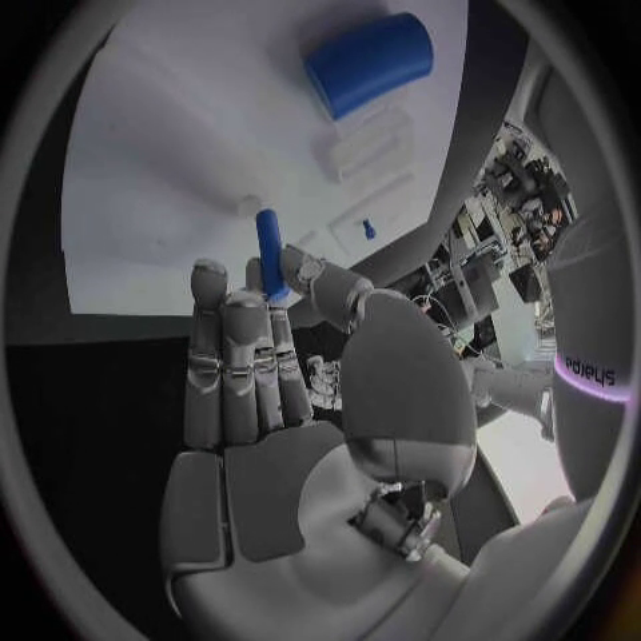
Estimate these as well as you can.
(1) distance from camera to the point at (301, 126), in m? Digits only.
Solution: 0.089
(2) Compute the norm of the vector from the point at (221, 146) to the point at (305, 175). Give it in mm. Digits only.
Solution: 70
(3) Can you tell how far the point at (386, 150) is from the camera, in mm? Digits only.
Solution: 129
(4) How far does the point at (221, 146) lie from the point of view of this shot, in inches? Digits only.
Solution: 3.0
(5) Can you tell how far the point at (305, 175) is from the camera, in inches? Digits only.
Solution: 5.0
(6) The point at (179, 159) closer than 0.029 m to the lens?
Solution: No.
